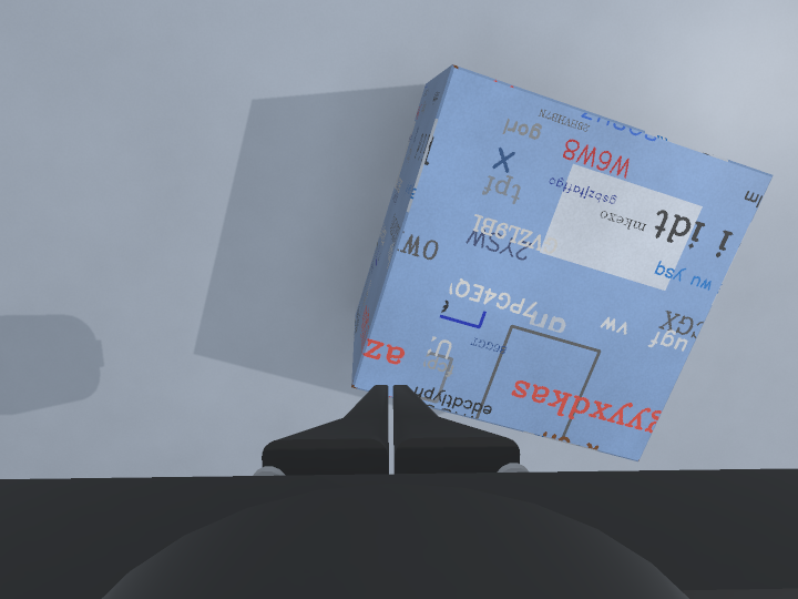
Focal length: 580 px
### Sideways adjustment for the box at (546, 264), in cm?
right: 5.1

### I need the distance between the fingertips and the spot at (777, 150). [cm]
23.4

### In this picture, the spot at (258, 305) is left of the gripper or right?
left

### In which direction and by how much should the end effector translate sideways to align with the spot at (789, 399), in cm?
right: 20.7

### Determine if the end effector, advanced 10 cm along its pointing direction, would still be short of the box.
No.

